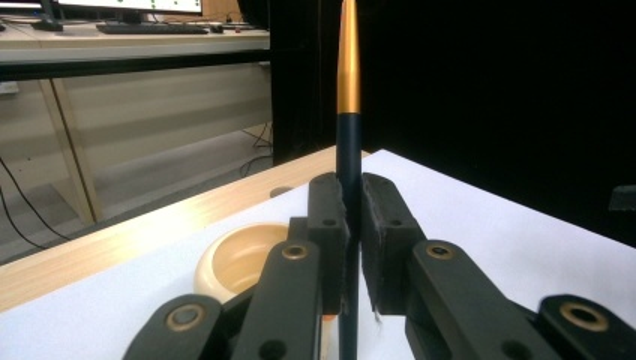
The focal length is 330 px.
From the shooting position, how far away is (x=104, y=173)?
5.184 ft

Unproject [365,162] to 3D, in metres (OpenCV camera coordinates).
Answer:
(0.086, -0.031, 0.598)

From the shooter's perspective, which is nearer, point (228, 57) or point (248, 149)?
point (228, 57)

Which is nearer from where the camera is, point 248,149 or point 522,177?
point 522,177

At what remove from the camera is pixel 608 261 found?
41.0cm

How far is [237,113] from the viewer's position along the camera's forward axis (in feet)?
5.68

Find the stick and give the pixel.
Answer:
(350, 161)

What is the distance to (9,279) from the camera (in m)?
0.33

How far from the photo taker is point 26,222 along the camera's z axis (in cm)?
121.0

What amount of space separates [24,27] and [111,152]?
0.50m

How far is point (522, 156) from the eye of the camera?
921 mm

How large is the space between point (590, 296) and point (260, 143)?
6.594 ft

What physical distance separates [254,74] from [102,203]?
95.4 centimetres

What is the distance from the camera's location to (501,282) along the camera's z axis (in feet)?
1.20

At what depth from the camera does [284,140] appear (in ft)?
5.08

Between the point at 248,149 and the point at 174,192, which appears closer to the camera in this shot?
the point at 174,192

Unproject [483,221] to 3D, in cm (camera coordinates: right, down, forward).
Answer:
(23.8, 6.0, 46.8)

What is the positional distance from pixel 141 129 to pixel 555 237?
1459mm
